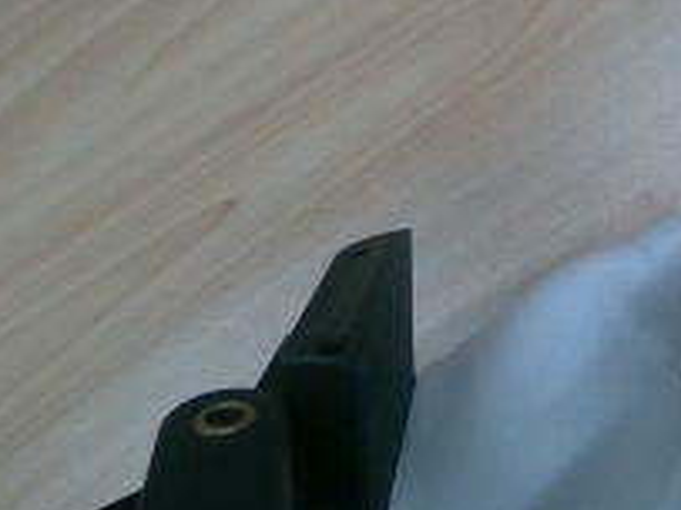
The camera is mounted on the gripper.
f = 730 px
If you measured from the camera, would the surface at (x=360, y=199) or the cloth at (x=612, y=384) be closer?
the cloth at (x=612, y=384)
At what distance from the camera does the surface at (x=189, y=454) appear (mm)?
~67 millimeters
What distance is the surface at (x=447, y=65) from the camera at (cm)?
~16.9 centimeters
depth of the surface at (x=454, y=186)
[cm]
~15.7 centimeters
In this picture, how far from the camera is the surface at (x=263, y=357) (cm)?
~15.8 centimeters
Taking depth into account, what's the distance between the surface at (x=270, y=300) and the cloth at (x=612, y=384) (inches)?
~3.0 inches
